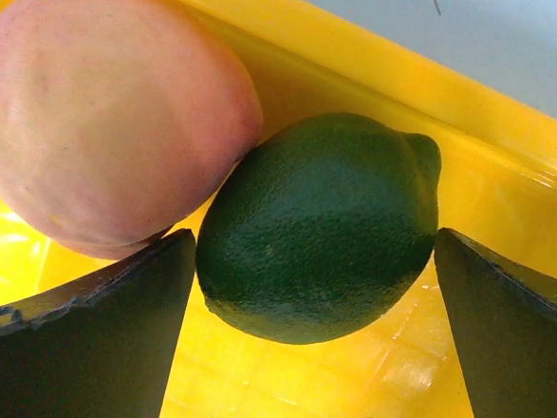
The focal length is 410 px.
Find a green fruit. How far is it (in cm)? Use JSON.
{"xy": [317, 233], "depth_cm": 11.5}
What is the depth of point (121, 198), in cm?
10.1
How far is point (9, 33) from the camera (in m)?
0.09
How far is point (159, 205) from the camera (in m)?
0.11
